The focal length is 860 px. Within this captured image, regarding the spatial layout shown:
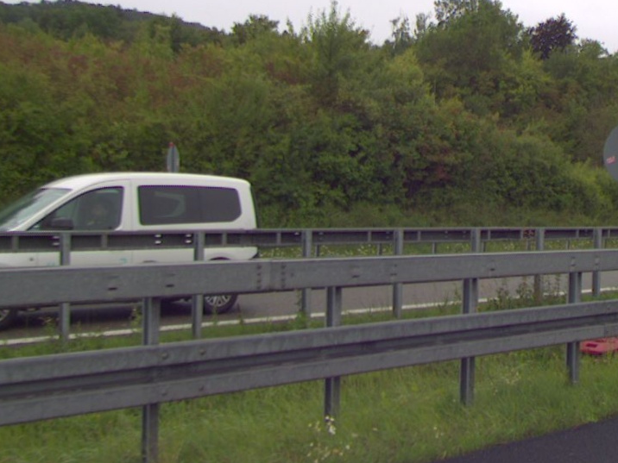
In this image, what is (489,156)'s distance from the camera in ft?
99.9

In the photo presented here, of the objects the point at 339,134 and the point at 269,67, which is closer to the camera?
the point at 339,134

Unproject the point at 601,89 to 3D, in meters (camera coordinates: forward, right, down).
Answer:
(70.90, 25.07, -11.71)

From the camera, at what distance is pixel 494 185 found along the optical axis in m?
30.9

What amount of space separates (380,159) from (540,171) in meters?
8.31

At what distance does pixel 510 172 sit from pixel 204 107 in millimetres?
12571

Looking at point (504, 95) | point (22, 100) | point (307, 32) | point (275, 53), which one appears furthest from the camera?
point (504, 95)

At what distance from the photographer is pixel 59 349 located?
307 inches

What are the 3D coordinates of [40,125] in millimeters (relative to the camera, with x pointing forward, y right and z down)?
(22069, -6591, -2555)

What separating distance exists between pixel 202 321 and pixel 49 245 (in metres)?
2.67

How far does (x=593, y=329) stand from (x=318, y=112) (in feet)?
65.6

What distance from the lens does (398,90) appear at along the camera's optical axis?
96.3ft

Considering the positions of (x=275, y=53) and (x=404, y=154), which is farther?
(x=275, y=53)

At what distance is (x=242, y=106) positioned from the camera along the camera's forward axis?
24.4 m

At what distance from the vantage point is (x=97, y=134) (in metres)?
23.3

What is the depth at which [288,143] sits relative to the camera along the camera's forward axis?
2529cm

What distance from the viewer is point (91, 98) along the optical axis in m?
23.5

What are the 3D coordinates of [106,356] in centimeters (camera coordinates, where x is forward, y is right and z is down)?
(800, -179, 108)

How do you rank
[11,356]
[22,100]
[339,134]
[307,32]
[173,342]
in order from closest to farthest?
[11,356], [173,342], [22,100], [339,134], [307,32]

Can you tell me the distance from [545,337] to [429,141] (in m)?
22.2

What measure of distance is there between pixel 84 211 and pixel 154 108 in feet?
48.2

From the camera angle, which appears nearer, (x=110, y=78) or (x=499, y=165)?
(x=110, y=78)

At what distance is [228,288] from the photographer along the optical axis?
519 cm
